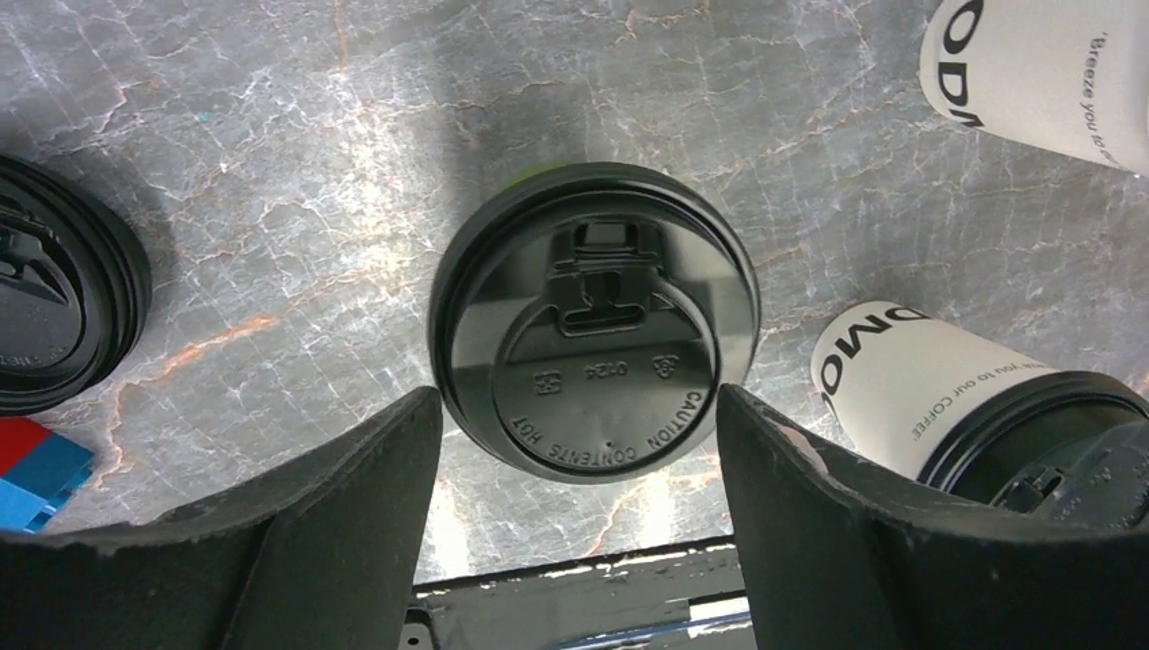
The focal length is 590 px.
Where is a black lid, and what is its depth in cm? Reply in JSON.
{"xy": [592, 332], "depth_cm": 13.5}
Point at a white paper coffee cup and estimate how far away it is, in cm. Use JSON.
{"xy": [1035, 64], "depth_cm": 18.8}
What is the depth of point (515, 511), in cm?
31.3
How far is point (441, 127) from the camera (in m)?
0.230
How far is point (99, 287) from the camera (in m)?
0.204
